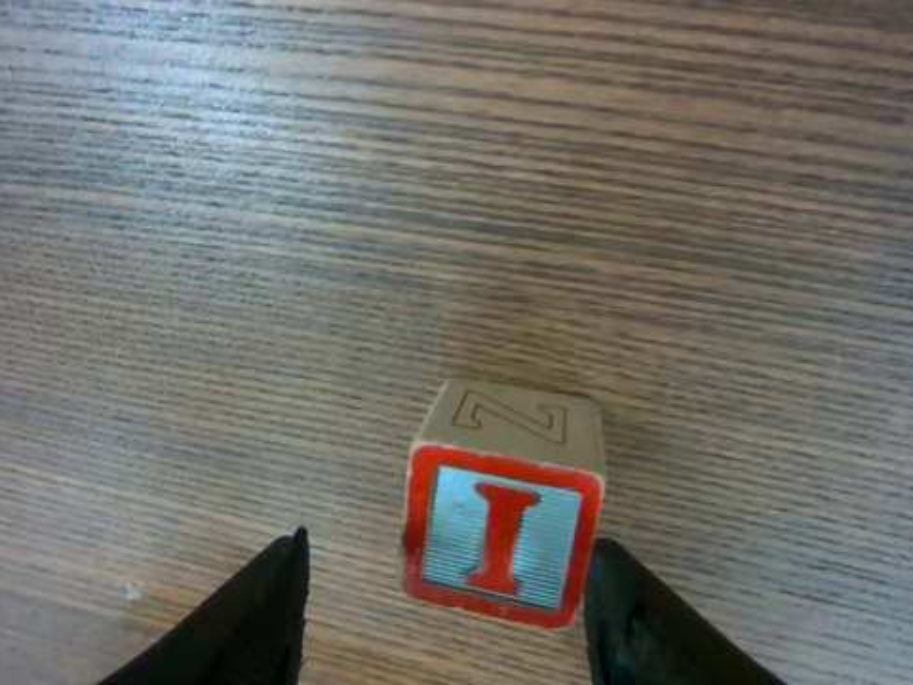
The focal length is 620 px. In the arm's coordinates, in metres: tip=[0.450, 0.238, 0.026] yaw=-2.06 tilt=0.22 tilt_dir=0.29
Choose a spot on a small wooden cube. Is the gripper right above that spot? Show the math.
Small wooden cube: at (505, 478)
Where the gripper would land: (450, 550)
Gap right in the picture ≈ 0.009 m
Gap up in the picture ≈ 0.014 m
Picture right, in the arm's axes = (cos(yaw), sin(yaw)) = (cos(-2.06), sin(-2.06)) = (-0.470, -0.883)
Picture up, in the arm's axes = (-sin(yaw), cos(yaw)) = (0.883, -0.470)
Move = gap right × picture right + gap up × picture up = 0.009 × (-0.470, -0.883) + 0.014 × (0.883, -0.470) = (0.008, -0.015) m
Goal = tip + move = (0.450, 0.238) + (0.008, -0.015) = (0.458, 0.223) m
Distance to move = √(0.008² + (-0.015)²) = 0.017 m
Lined up (within 0.02 m)? 0.017 < 0.02, so yes
